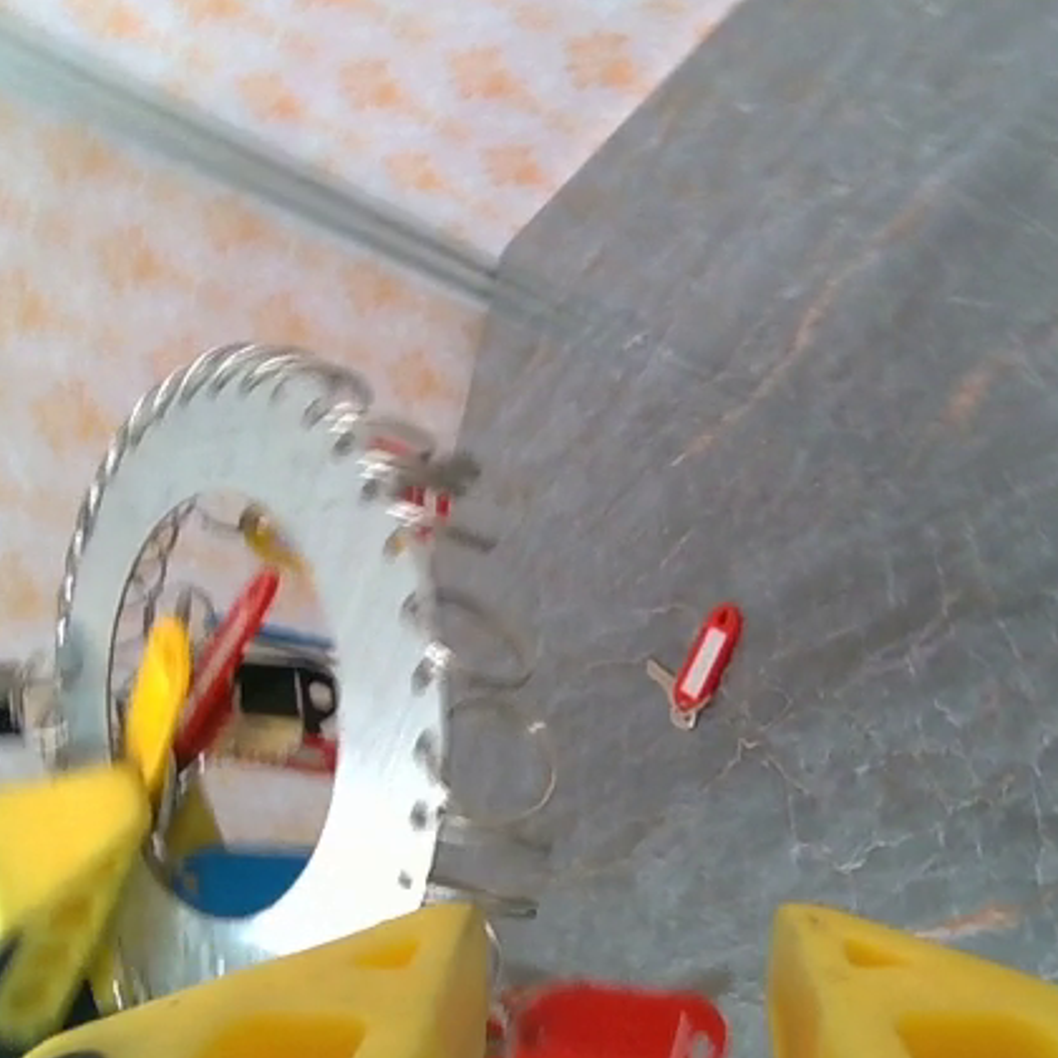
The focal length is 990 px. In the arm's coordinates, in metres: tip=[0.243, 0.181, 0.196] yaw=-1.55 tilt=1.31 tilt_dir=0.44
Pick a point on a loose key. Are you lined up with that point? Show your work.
Loose key: pixel (681, 693)
Spot straight below the gripper: right of the image
Offset right in the image: about -0.214 m
Offset up in the image: about 0.180 m
Image right, in the arm's axes = (cos(yaw), sin(yaw)) = (cos(-1.55), sin(-1.55)) = (0.021, -1.000)
Image up, in the arm's axes = (-sin(yaw), cos(yaw)) = (1.000, 0.021)
Move = offset right * image right + offset up * image up = -0.214 * (0.021, -1.000) + 0.180 * (1.000, 0.021) = (0.176, 0.218) m
New position = tip + move = (0.243, 0.181) + (0.176, 0.218) = (0.419, 0.399) m
Distance to move = sqrt(0.176^2 + 0.218^2) = 0.280 m
Lined up (within 0.02 m)? 0.280 >= 0.02, so no
